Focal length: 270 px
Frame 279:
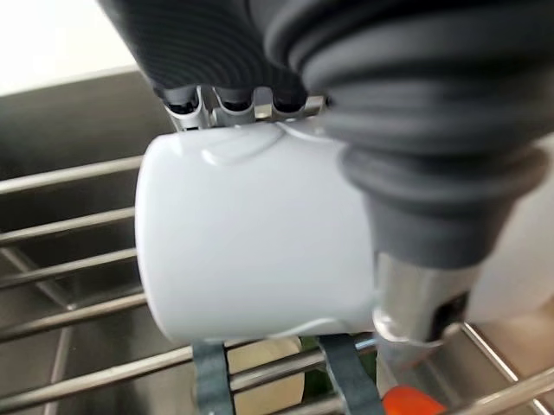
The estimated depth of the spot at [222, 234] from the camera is 7.6 centimetres.
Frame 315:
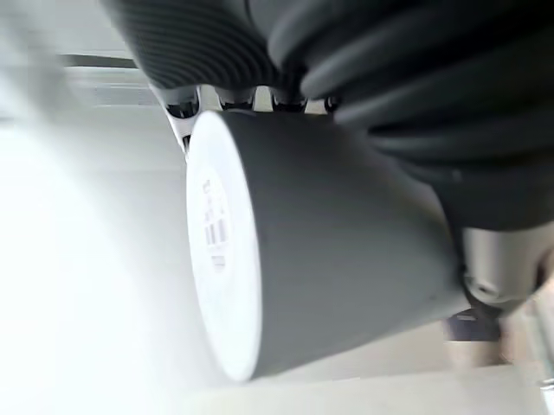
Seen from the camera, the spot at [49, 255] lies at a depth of 113.3 centimetres.
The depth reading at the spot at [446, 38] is 4.1 centimetres.
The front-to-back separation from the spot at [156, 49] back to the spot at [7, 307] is 99.4 centimetres.
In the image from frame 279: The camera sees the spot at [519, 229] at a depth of 7.1 centimetres.
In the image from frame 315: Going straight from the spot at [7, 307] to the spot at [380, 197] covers 153.6 centimetres.
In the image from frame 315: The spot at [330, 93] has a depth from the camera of 6.3 centimetres.
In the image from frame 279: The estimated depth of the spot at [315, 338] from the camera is 10.5 centimetres.
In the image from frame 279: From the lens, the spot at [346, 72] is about 4.4 centimetres away.
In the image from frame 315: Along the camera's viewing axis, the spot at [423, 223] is 7.9 centimetres out.
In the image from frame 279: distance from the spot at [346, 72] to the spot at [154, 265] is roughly 6.6 centimetres
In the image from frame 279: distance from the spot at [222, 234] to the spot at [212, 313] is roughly 2.5 centimetres
